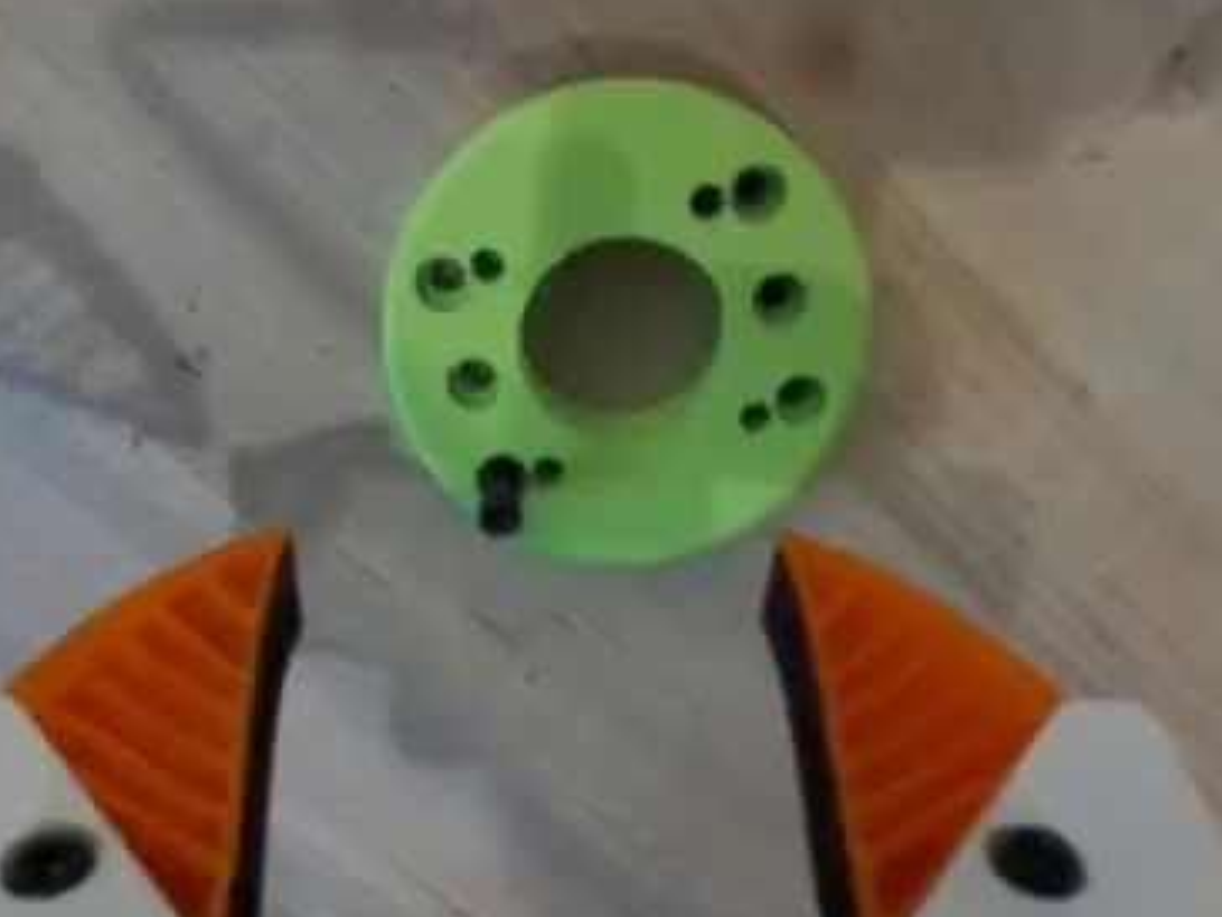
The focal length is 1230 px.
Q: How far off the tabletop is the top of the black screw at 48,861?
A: 6.1in
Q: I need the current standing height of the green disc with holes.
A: 0.8in
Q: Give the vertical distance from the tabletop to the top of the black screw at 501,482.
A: 0.9in
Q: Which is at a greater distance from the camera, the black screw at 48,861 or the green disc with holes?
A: the green disc with holes
